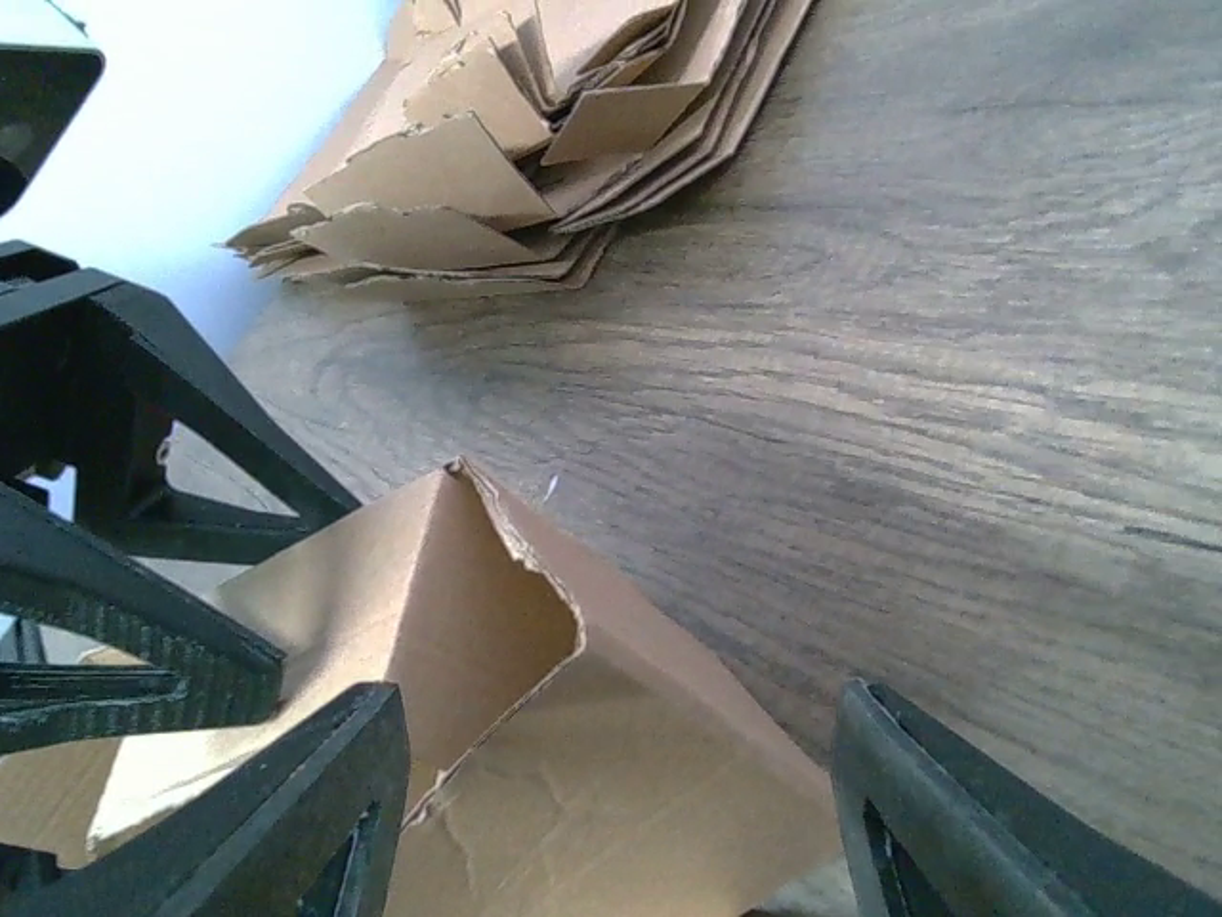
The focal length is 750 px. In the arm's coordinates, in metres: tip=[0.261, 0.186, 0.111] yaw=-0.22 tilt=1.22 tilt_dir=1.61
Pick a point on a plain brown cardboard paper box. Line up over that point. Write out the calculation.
Plain brown cardboard paper box: at (600, 774)
Where the gripper would land: (890, 868)
Gap right in the image: about -0.021 m
Gap up in the image: about 0.003 m
Image right, in the arm's axes = (cos(yaw), sin(yaw)) = (cos(-0.22), sin(-0.22)) = (0.976, -0.218)
Image up, in the arm's axes = (-sin(yaw), cos(yaw)) = (0.218, 0.976)
Move = gap right * image right + gap up * image up = -0.021 * (0.976, -0.218) + 0.003 * (0.218, 0.976) = (-0.020, 0.008) m
New position = tip + move = (0.261, 0.186) + (-0.020, 0.008) = (0.241, 0.194) m
Distance to move = sqrt((-0.020)^2 + 0.008^2) = 0.022 m
Lined up before moving (within 0.02 m)? 0.022 >= 0.02, so no
